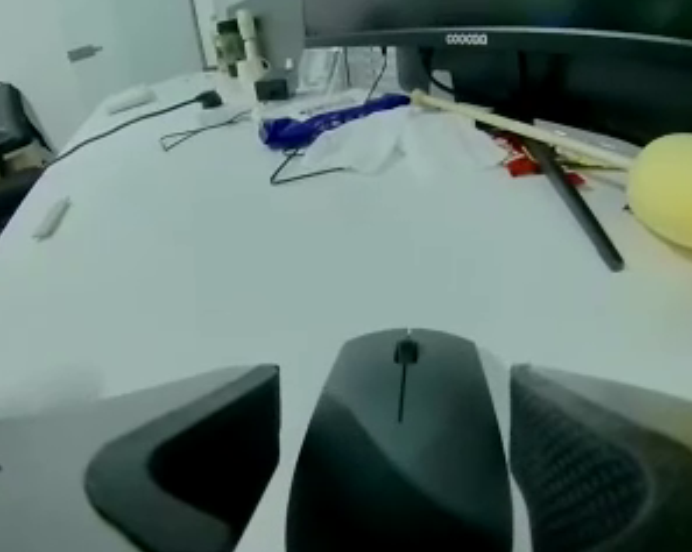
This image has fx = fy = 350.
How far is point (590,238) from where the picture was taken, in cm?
18.4 centimetres.
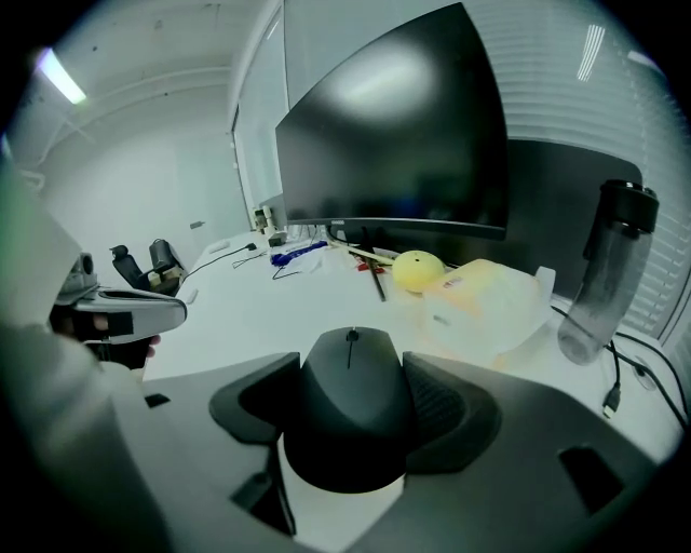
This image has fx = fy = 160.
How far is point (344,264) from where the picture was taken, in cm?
39.8 centimetres.
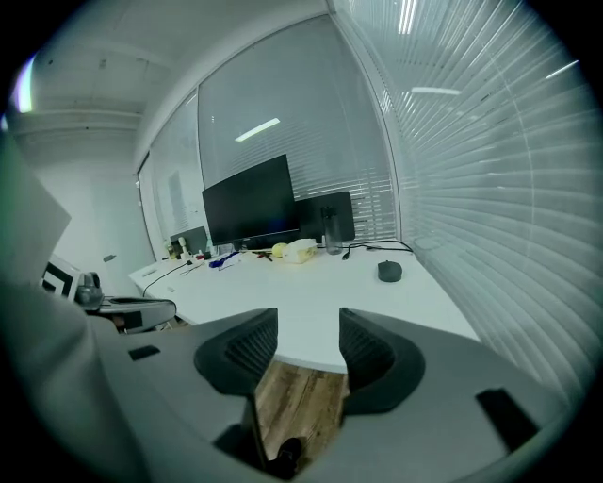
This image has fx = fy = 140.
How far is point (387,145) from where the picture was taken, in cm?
53.8 centimetres.
